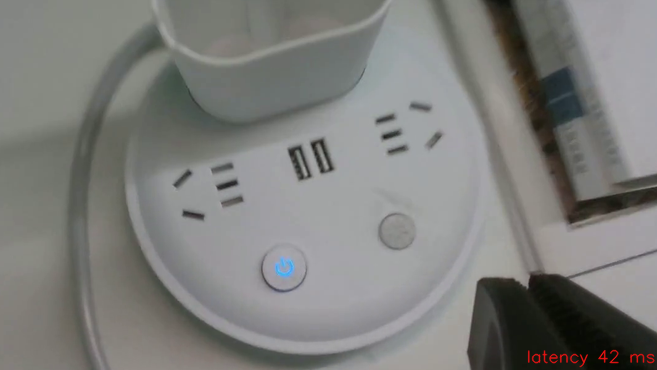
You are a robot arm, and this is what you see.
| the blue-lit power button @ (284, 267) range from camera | 8 in. |
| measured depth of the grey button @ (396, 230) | 8 in. |
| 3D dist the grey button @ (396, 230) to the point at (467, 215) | 1 in. |
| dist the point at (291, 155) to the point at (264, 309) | 2 in. |
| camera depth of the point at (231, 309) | 8 in. |
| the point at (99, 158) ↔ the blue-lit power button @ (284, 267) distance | 4 in. |
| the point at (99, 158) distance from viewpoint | 9 in. |
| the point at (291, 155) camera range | 8 in. |
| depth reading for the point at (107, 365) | 9 in. |
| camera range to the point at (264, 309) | 8 in. |
